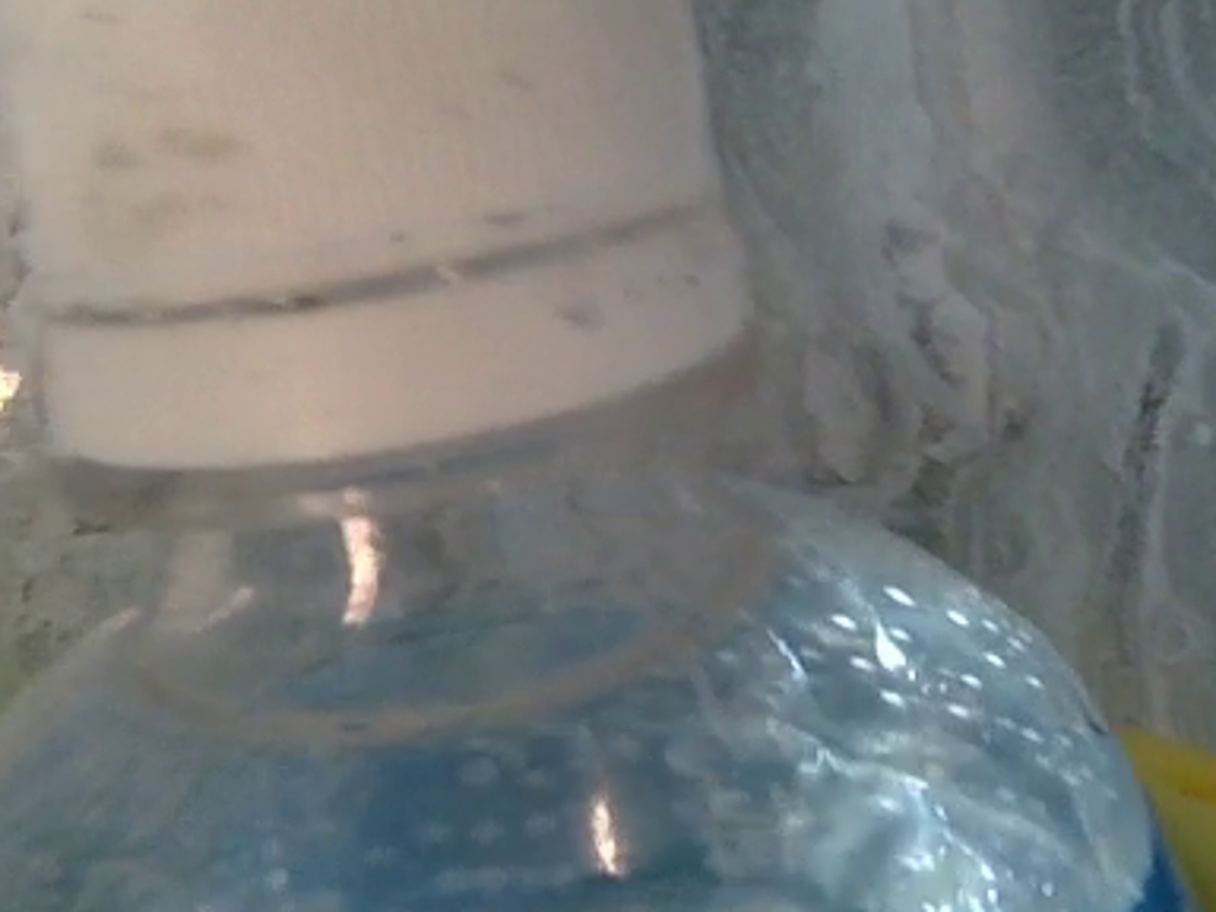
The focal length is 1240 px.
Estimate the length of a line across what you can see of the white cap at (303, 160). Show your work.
True span ≈ 4.5 cm
Endpoints: (29, 206), (701, 94)
Span in the image = sqrt((701 - 29)^2 + (206 - 94)^2) = 681 px
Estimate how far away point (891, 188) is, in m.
0.09
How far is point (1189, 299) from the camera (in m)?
0.09
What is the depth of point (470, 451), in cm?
7.5
